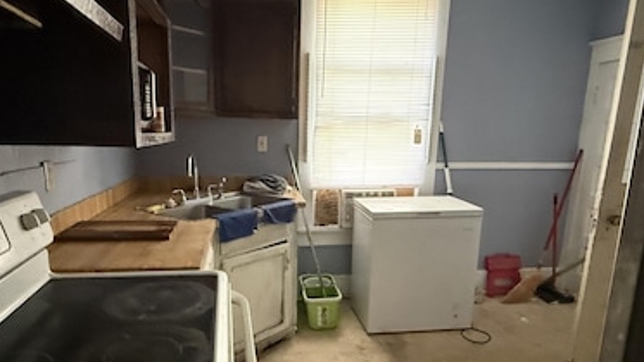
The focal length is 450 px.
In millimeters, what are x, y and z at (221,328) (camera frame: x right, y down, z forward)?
(-217, 318, 931)

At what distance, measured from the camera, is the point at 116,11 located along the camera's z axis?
132cm

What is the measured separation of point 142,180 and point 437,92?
7.24 feet

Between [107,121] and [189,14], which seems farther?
[189,14]

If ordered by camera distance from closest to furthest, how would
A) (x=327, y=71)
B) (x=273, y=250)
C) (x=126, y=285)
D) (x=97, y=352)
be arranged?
(x=97, y=352) < (x=126, y=285) < (x=273, y=250) < (x=327, y=71)

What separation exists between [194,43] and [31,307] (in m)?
2.26

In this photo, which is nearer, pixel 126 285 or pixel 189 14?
pixel 126 285

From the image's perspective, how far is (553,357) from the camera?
2.65m

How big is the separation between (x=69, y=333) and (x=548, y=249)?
3746mm

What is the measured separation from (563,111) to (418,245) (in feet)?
5.68

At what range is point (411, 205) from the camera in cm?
298

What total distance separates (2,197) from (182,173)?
2064mm

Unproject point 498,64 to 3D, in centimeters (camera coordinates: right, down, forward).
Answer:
(128, -84, 350)

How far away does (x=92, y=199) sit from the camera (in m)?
2.10

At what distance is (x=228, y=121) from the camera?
3.19 meters

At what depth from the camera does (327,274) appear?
3359 millimetres

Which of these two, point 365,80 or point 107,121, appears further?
point 365,80

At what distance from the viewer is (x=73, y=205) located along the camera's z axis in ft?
6.11

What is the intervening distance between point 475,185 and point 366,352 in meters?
1.68

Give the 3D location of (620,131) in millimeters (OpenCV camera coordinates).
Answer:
(1488, -233, 2385)

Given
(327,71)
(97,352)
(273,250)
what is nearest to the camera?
(97,352)

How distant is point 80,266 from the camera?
132cm

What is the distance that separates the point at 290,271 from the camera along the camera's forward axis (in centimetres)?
266
